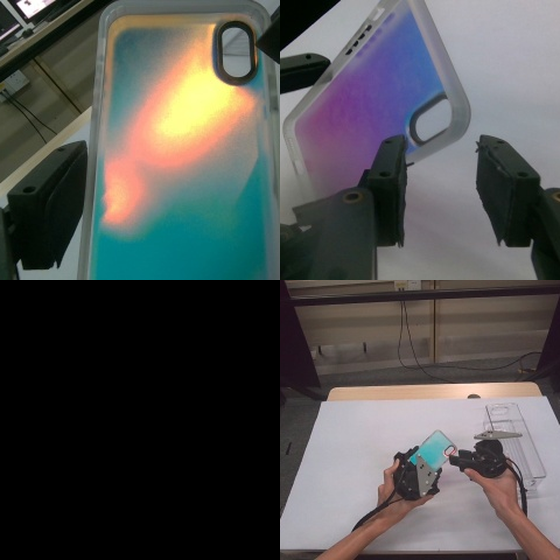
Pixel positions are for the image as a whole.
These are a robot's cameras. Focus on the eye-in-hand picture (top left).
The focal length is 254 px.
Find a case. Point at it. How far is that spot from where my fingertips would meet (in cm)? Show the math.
Where the fingertips would meet: pixel (180, 156), depth ≈ 11.4 cm
Case: pixel (182, 145), depth ≈ 9.3 cm
Forward = object depth − fingertip depth = 9.3 − 11.4 = -2.1 cm
Right of the fingertips ≈ -0.1 cm
Down from the fingertips ≈ -0.6 cm
Straight-line distance = √(forward² + right² + down²) = √((-2.1)² + (-0.1)² + (-0.6)²) = 2.2 cm
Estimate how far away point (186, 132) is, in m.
0.094
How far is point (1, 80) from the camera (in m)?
1.201
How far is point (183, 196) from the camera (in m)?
0.089
